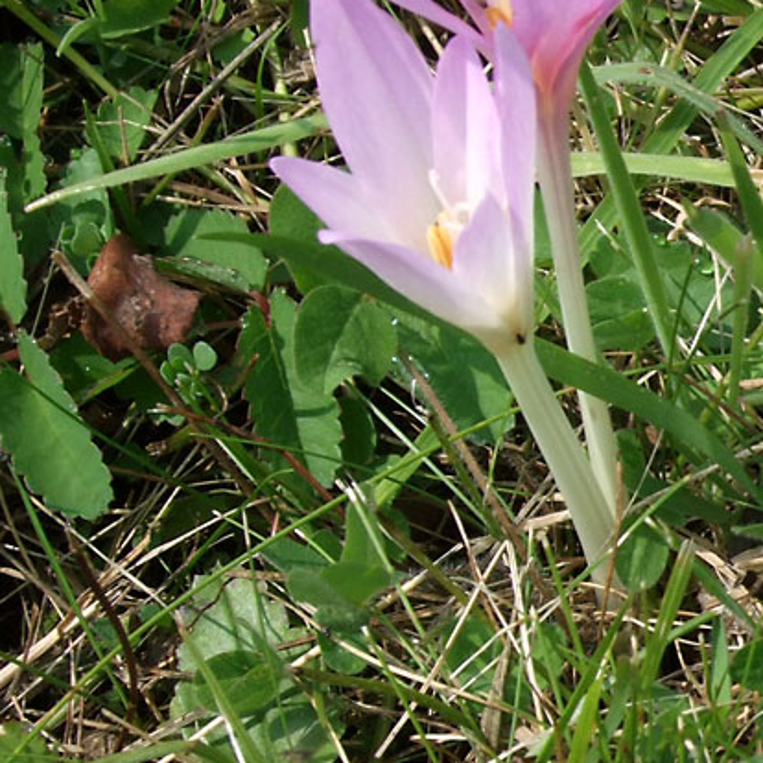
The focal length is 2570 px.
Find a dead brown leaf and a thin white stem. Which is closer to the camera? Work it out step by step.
Dead brown leaf: at (135, 305), depth ≈ 36.8 cm
Thin white stem: at (575, 290), depth ≈ 29.6 cm
Comparison: 29.6 < 36.8
Closer: thin white stem
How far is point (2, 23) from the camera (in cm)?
40.1
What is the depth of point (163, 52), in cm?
39.4
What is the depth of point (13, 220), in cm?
37.5
